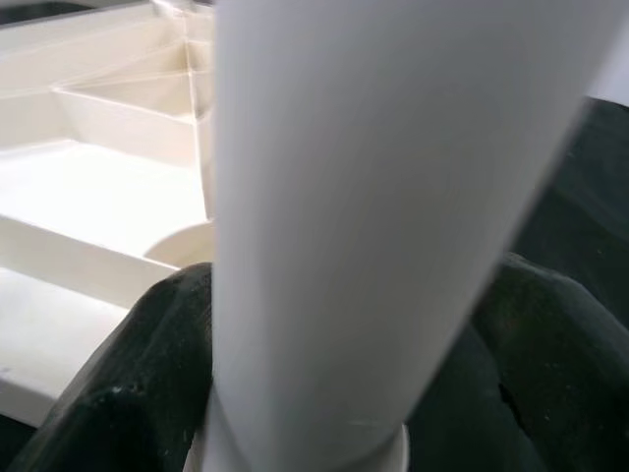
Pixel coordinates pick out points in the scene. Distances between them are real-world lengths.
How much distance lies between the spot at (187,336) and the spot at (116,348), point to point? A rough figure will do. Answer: 1 cm.
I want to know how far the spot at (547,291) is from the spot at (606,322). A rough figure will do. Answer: 1 cm.
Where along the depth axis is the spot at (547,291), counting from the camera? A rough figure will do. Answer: 7 cm.
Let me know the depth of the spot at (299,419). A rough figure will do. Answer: 6 cm.
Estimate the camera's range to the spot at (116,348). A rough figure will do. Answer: 6 cm.
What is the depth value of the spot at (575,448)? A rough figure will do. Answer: 6 cm.
